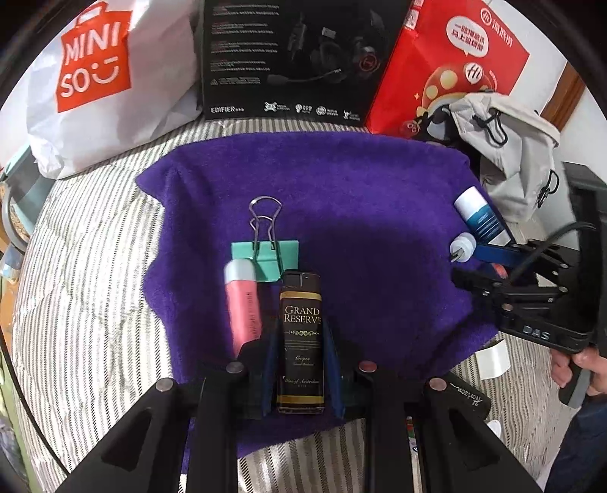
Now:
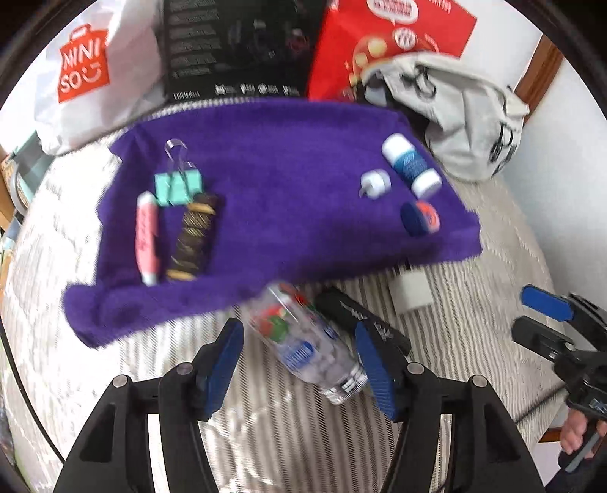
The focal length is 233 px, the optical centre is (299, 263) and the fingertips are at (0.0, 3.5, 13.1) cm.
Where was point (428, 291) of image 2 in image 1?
[509, 359]
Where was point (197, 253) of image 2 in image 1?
[316, 362]
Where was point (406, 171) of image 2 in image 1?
[480, 229]
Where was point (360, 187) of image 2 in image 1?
[450, 251]
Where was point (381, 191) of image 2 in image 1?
[470, 256]
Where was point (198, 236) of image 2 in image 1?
[310, 336]
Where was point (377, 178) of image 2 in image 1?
[468, 243]
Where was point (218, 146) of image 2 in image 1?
[288, 189]
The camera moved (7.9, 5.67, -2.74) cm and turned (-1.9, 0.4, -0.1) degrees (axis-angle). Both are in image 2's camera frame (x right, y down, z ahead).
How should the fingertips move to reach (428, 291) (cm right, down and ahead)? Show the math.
Same point in image 1: (509, 359)
Lens distortion: too large to triangulate
Depth ≈ 15.9 cm
Right of the camera ≈ 9.9 cm
Down from the camera ≈ 2.2 cm
Offset = (right, down, depth) - fingertips = (9.9, 2.2, 15.9) - (0.0, 3.5, 13.1) = (9.9, -1.3, 2.8) cm
Would the fingertips close on that exact spot? no
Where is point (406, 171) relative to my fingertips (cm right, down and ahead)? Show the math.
Same point in image 1: (480, 229)
Lens distortion: too large to triangulate
Depth ≈ 22.0 cm
Right of the camera ≈ 11.5 cm
Down from the camera ≈ -10.0 cm
Offset = (right, down, depth) - fingertips = (11.5, -10.0, 22.0) - (0.0, 3.5, 13.1) = (11.5, -13.5, 8.9) cm
Would the fingertips close on that exact spot? no
